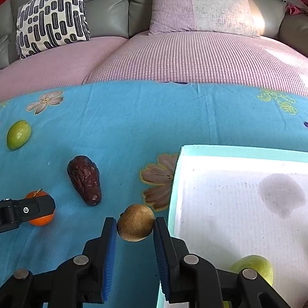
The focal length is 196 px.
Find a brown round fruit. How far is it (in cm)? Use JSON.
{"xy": [135, 223], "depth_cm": 12.1}
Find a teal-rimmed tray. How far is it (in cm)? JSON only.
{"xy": [176, 190], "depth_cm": 15.1}
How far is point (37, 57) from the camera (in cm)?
63.8
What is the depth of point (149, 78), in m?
0.363
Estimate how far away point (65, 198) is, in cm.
20.3
